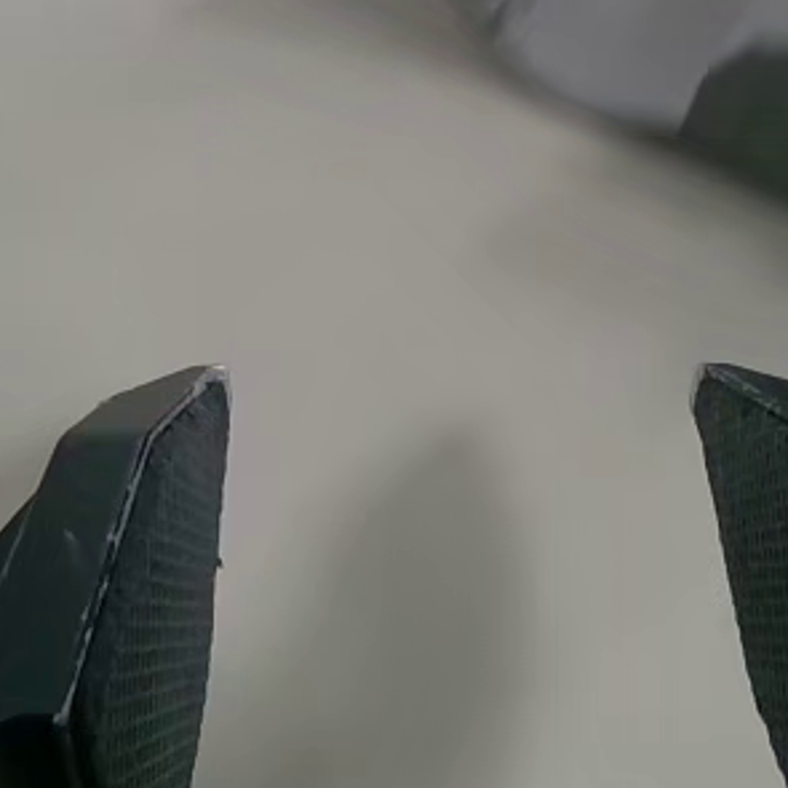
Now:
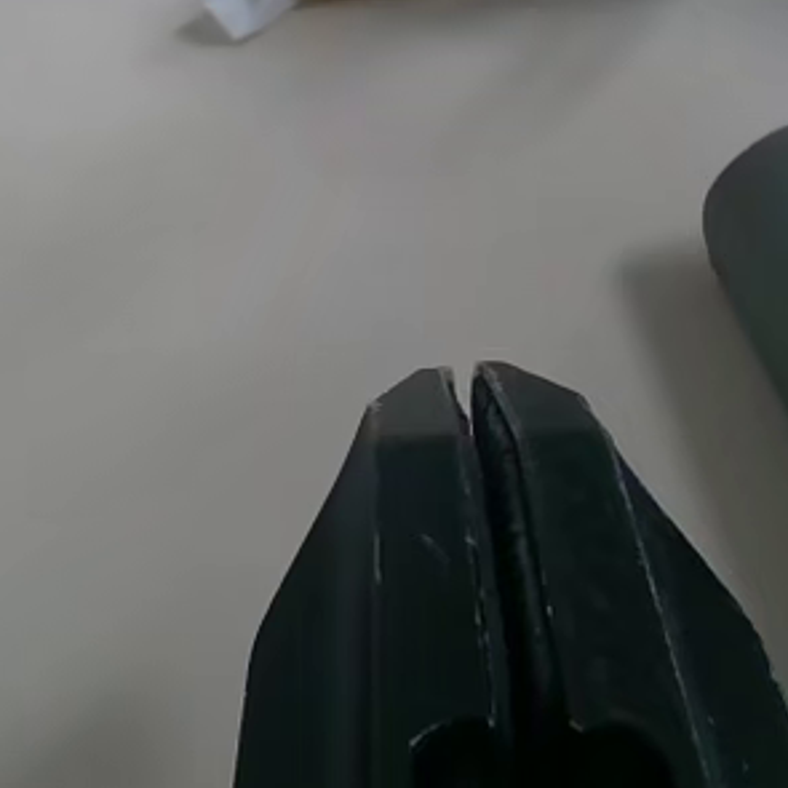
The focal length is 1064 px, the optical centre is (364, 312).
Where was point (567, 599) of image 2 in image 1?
on the gripper
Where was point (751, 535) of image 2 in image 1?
out of view
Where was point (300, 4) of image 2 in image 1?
out of view
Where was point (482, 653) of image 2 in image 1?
on the gripper
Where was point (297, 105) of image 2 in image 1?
out of view
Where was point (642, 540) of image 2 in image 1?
on the gripper
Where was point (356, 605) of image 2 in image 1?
on the gripper
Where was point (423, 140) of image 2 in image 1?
out of view
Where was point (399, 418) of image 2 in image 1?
on the gripper
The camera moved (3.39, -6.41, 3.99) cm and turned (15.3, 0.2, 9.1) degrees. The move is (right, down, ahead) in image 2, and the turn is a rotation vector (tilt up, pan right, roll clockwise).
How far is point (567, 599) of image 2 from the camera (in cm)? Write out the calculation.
In image 1: it moves with the camera, so can't triangulate
Depth by eye ≈ 6.4 cm
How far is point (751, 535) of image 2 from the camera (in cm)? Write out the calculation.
In image 1: out of view, so can't triangulate
Depth by eye ≈ 15.6 cm
